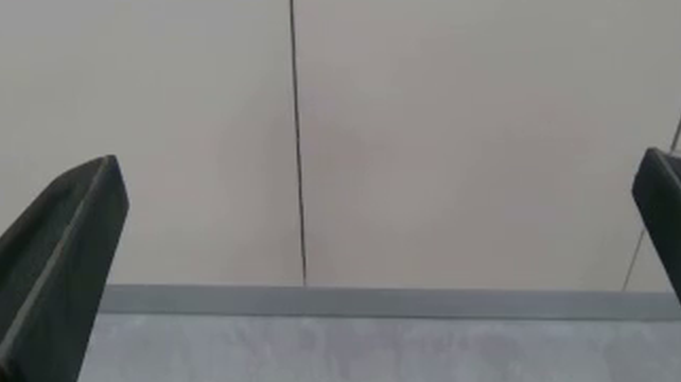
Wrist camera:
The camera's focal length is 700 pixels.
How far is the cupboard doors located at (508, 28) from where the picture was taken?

Approximately 69.4 cm

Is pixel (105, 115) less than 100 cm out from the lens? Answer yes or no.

Yes

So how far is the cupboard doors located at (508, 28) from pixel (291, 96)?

Approximately 23.4 cm

